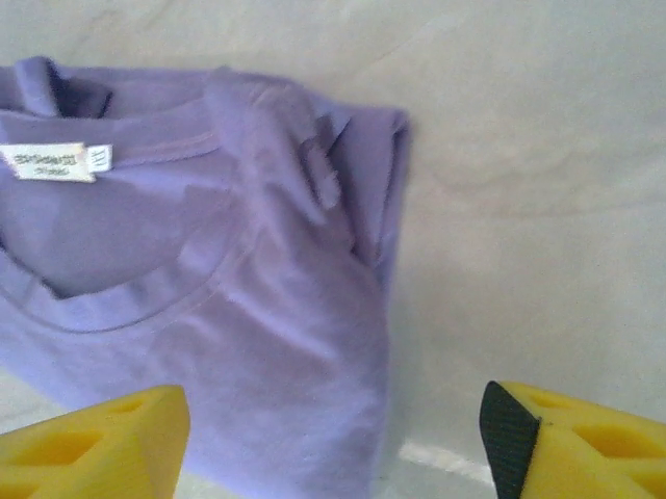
what depth is the spot at pixel (599, 426) at
About 71 millimeters.
what depth is the spot at pixel (204, 289) at
About 160 millimeters.
what depth is the spot at pixel (213, 476) at
About 166 millimeters.
what depth is the spot at pixel (152, 32) at
About 194 millimeters.
what depth is the spot at pixel (171, 449) at
About 87 millimeters.
